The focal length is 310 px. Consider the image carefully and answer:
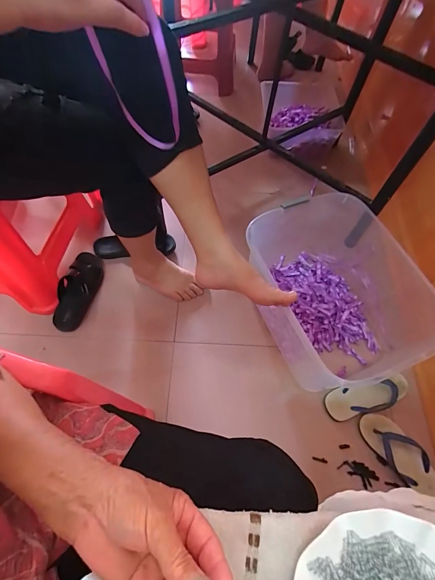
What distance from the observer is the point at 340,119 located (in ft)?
3.795

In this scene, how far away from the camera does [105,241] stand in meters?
0.992

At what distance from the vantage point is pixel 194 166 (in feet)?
1.860

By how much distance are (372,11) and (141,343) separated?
2050 mm

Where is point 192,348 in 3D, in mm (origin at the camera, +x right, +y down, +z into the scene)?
(-72, 171, 905)

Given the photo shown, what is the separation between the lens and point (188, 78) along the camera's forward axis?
1.318 m

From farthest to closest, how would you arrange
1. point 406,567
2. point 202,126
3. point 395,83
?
point 202,126
point 395,83
point 406,567

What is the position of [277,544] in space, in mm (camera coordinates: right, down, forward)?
(57, 243, 298)

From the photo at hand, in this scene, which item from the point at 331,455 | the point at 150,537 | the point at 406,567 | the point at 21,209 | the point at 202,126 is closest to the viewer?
the point at 150,537

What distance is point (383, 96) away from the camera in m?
1.102

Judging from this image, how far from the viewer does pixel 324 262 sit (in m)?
1.000

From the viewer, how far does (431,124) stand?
0.675m

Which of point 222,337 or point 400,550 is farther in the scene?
point 222,337

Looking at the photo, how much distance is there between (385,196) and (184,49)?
46.25 inches

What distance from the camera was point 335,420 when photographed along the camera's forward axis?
0.810 metres

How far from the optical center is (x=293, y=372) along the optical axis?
86.4 cm

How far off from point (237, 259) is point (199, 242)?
0.285 ft

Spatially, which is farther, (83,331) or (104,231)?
(104,231)

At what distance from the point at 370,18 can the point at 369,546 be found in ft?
7.521

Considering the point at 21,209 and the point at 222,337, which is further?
the point at 21,209

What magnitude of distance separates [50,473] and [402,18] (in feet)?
5.017

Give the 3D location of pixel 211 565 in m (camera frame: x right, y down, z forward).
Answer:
(-0.005, 0.213, 0.241)

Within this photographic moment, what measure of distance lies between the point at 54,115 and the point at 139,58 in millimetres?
214
